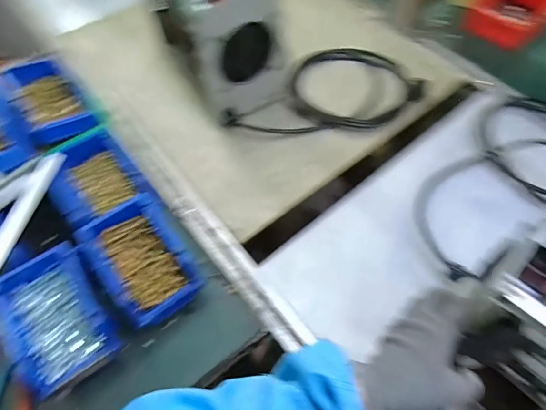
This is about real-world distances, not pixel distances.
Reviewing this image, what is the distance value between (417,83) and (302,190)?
1.149ft

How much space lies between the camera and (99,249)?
0.52 metres

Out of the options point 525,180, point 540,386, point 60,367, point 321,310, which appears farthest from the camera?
point 525,180

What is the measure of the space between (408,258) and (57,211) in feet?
1.75

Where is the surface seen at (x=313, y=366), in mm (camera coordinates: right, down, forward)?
(34, 132, 299)

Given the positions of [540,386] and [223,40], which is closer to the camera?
[540,386]

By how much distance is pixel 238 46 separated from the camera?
0.60m

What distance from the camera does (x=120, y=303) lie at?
1.555 ft

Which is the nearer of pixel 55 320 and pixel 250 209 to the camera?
pixel 55 320

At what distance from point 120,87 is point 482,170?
2.431 ft

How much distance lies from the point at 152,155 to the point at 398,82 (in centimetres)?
51.3

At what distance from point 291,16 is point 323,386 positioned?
895mm

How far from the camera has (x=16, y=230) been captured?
0.53 meters

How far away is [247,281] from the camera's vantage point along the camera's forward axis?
566mm

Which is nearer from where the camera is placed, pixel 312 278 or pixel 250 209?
pixel 312 278

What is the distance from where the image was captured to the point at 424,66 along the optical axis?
0.74 m

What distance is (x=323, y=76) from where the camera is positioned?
2.526 ft

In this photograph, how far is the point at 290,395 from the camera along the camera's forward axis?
0.30 m

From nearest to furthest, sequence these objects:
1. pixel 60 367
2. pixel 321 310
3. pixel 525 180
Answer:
pixel 60 367, pixel 321 310, pixel 525 180

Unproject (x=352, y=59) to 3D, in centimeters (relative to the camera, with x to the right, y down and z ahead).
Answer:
(16.9, -30.9, 77.8)

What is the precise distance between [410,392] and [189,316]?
32.3 cm

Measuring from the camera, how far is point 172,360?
495mm

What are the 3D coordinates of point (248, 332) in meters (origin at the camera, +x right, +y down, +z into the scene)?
(-0.034, 0.181, 0.527)
